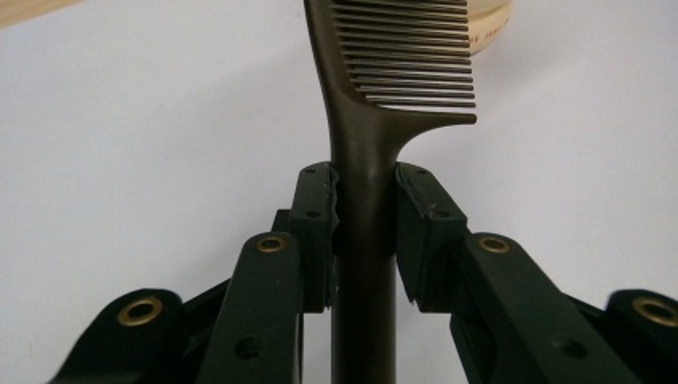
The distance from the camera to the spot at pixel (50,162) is 0.195 m.
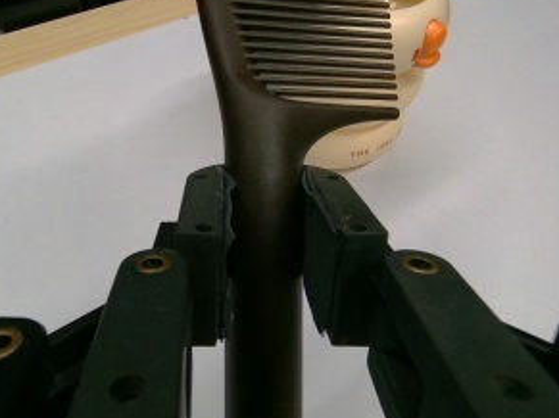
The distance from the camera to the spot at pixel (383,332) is 0.078 m.
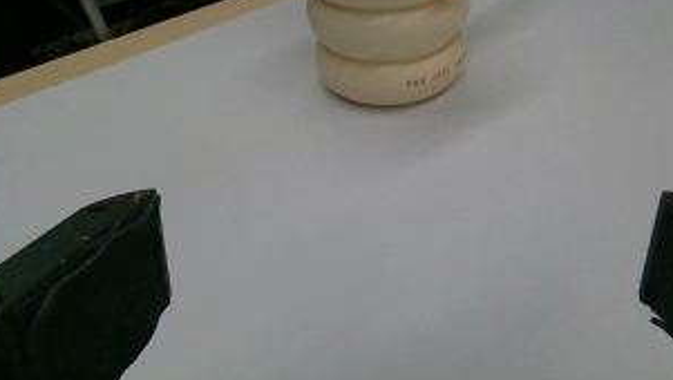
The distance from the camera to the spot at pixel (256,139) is 0.312 m.
